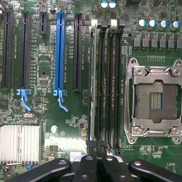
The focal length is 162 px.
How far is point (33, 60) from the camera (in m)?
0.193
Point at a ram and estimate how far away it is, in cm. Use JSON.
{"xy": [92, 83], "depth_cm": 17.3}
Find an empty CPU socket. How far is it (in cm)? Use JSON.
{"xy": [158, 96], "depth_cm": 19.2}
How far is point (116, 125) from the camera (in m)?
0.191
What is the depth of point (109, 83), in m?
0.192
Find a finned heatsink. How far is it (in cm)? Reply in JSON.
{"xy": [20, 143], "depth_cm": 18.2}
